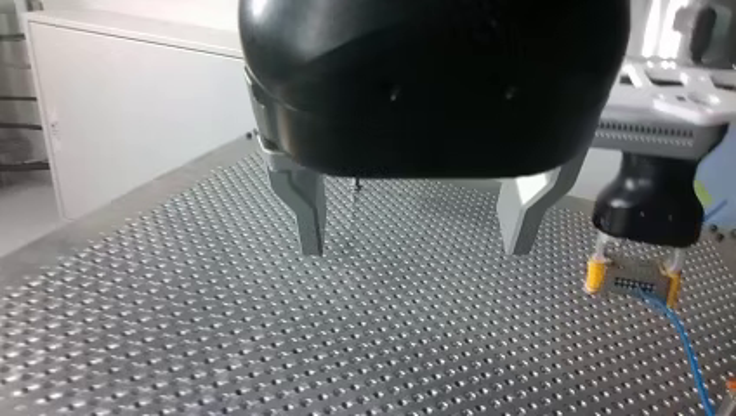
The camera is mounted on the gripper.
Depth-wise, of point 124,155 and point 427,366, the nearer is point 427,366.
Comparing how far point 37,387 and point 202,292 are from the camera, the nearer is point 37,387.
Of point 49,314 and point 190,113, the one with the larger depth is point 190,113.
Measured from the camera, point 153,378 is 41.2 centimetres away.
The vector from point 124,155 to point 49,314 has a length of 141.0 centimetres.
